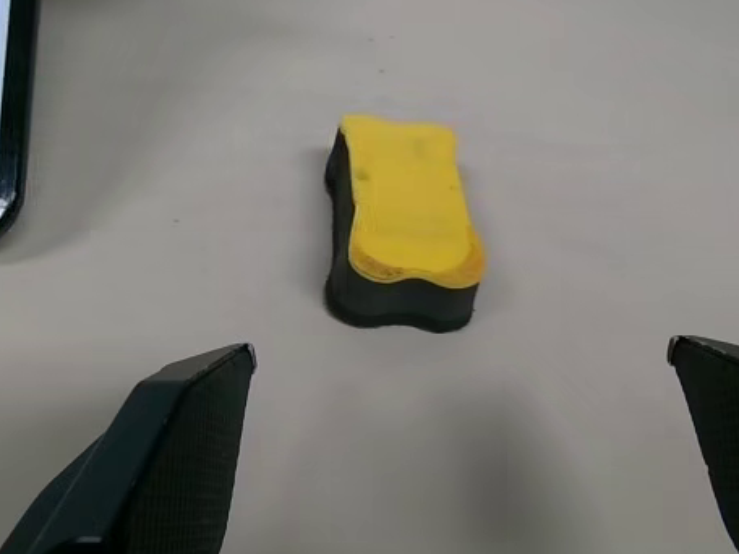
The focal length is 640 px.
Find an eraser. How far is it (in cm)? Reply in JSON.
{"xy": [409, 261], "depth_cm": 14.6}
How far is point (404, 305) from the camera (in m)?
0.150
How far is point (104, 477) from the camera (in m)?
0.063
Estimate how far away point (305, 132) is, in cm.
20.5
